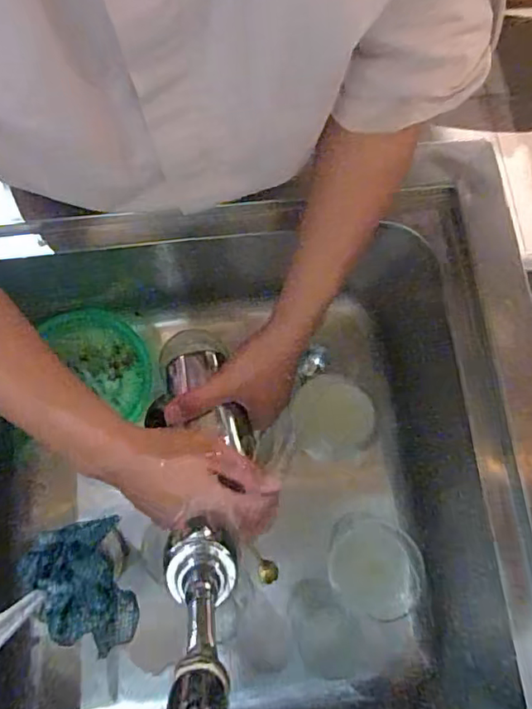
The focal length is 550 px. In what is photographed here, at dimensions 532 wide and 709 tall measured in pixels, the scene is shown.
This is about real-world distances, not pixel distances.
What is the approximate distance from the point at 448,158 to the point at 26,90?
1.354 feet

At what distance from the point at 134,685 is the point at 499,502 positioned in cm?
48.6

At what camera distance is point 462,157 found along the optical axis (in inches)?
21.22

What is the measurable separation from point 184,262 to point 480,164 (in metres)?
0.395

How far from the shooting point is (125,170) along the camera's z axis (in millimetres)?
350

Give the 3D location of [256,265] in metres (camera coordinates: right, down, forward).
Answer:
(-0.018, -0.129, 0.746)

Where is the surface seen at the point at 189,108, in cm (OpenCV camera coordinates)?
(-4.6, -14.4, 30.5)

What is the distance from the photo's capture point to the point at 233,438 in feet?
1.649

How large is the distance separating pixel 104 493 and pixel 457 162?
0.580 meters

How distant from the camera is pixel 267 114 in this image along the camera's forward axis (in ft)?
1.034

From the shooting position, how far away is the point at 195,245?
75.6 cm

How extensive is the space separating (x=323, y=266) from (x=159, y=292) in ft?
1.182

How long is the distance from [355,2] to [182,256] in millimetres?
530

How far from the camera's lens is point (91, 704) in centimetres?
67.4

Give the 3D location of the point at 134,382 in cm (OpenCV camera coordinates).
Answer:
(-18.1, 3.0, 73.6)

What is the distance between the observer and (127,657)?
2.286 ft

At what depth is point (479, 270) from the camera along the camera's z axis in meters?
0.536

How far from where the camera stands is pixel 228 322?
75.4cm
